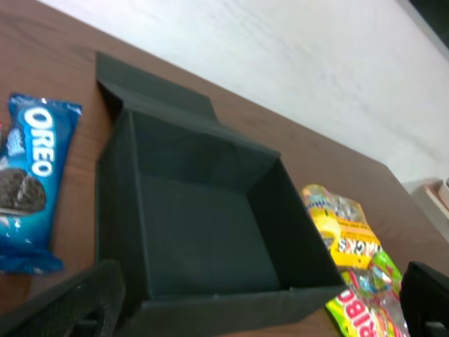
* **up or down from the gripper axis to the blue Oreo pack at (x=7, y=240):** down
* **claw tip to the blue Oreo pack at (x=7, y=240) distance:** 17.3 cm
